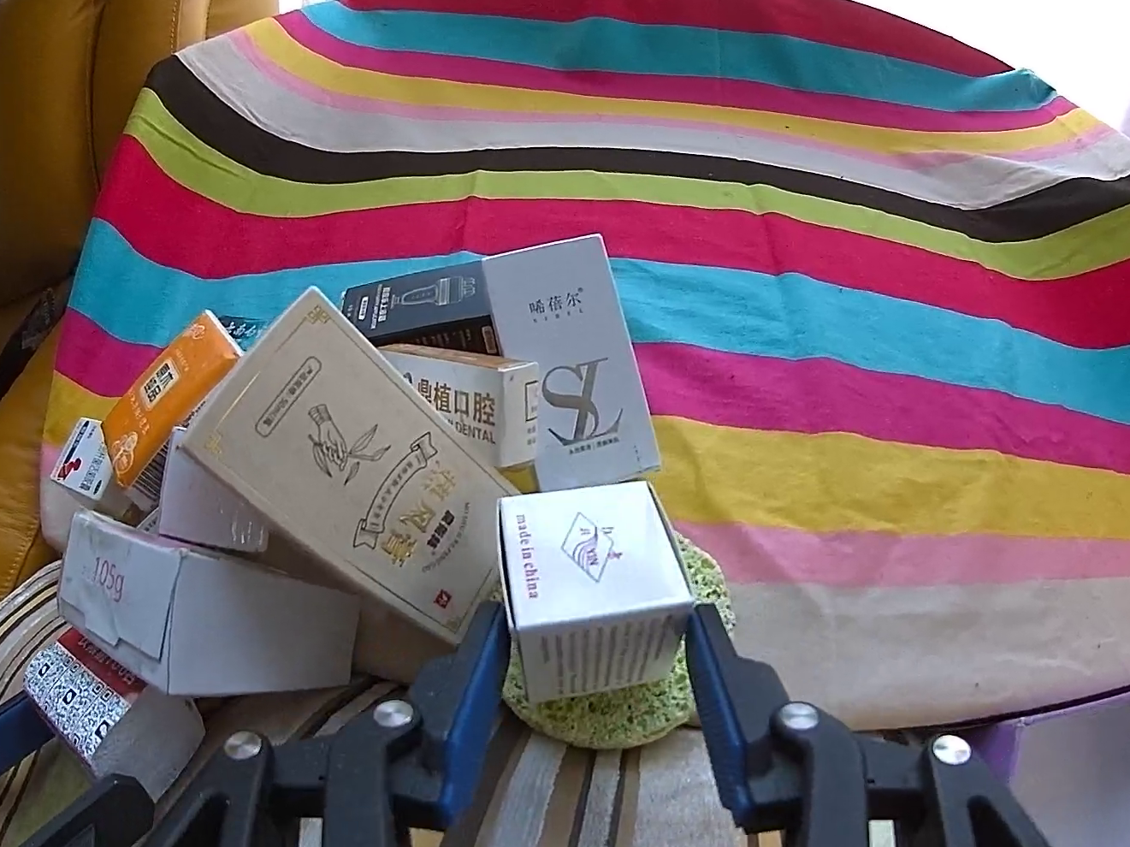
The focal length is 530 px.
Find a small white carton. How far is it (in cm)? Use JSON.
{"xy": [593, 577], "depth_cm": 11.6}
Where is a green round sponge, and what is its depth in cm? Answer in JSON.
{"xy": [631, 715], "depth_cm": 14.4}
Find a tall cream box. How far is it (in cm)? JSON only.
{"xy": [313, 429], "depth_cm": 11.2}
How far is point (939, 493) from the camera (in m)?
0.198
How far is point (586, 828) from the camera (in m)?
0.107
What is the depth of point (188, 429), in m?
0.091
